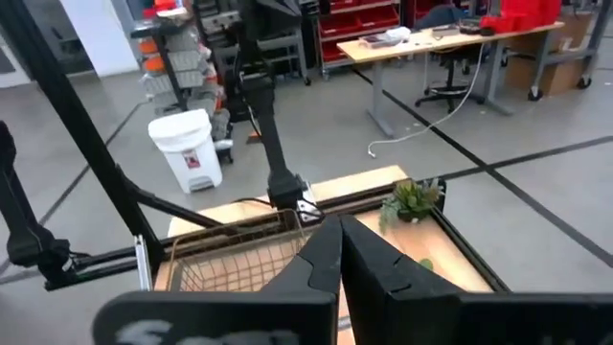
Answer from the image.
The image puts the surface at (x=220, y=35) at a depth of 38.0 centimeters.
A string stretched from the surface at (x=325, y=115) to the surface at (x=229, y=137) would measure 110.0 centimeters.
Between the surface at (x=361, y=280) and the surface at (x=102, y=113), the one that lies farther from the camera is the surface at (x=102, y=113).
By my estimate, the surface at (x=357, y=302) is 8.0 centimeters from the camera.
